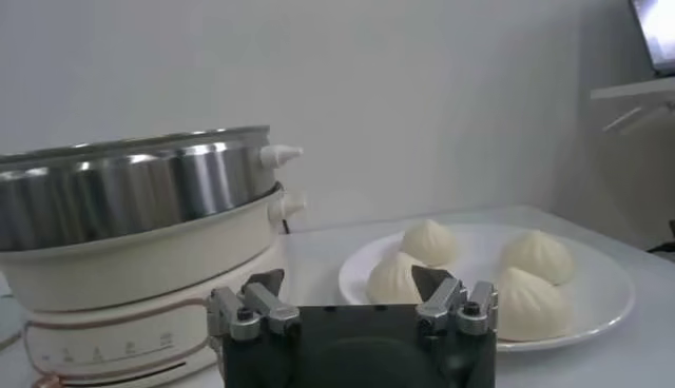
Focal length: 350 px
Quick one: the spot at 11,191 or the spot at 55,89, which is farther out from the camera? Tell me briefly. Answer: Looks like the spot at 55,89.
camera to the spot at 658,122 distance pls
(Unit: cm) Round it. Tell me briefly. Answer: 72 centimeters or so.
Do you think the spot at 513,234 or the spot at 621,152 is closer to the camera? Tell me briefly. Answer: The spot at 513,234, I think.
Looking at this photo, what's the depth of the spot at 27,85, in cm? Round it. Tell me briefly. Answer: Estimated at 64 centimeters.
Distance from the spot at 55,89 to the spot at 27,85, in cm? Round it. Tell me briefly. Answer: roughly 5 centimeters
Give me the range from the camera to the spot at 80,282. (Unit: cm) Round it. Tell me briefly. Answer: 26 centimeters.
